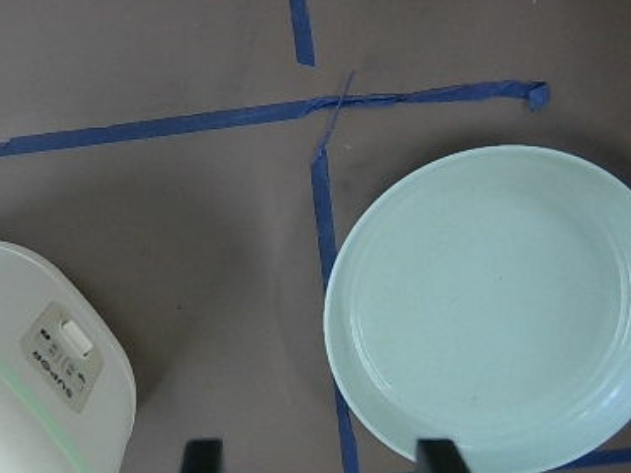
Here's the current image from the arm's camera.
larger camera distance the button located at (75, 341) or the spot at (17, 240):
the spot at (17, 240)
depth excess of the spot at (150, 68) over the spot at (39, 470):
5in
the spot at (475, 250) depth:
18in
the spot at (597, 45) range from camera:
17in
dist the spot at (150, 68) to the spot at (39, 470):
9in
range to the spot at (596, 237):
18in
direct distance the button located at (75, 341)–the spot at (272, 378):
5in
